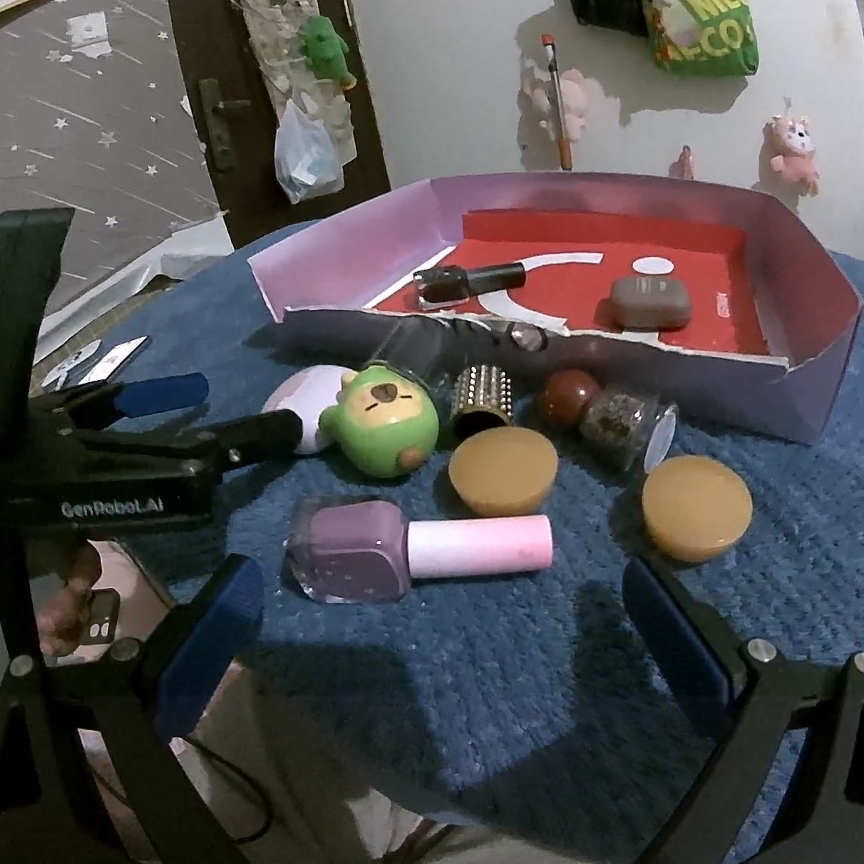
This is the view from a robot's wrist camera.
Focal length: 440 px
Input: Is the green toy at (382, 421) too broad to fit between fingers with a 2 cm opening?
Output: yes
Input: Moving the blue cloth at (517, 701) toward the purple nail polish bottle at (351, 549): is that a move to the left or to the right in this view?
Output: left
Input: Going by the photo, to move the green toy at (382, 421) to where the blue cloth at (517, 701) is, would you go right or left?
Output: right
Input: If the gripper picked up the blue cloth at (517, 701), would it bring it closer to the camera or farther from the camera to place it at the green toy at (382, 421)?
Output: farther
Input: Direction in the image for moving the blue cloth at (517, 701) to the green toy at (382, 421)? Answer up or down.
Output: up
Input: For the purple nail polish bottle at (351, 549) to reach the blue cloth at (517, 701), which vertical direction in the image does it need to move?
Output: down
